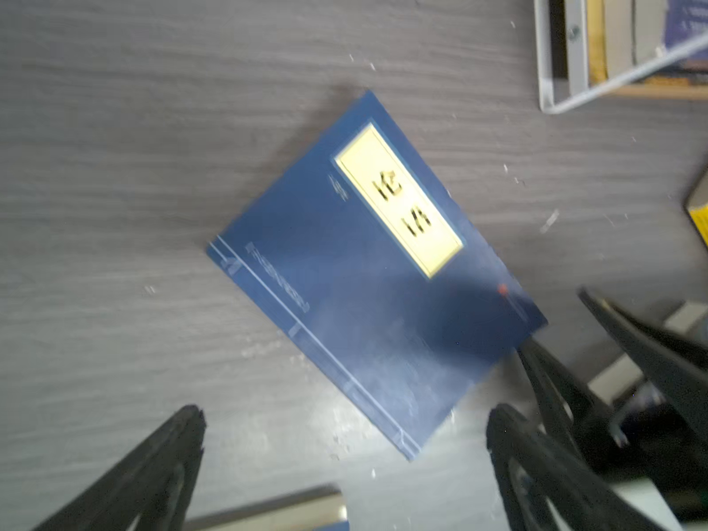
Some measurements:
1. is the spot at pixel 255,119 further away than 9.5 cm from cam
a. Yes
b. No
a.
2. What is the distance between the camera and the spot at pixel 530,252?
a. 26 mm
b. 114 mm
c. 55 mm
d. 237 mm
d.
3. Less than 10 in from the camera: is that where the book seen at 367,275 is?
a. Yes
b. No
a.
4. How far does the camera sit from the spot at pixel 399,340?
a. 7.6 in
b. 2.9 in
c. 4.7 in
a.
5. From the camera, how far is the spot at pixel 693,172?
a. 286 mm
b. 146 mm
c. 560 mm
a.
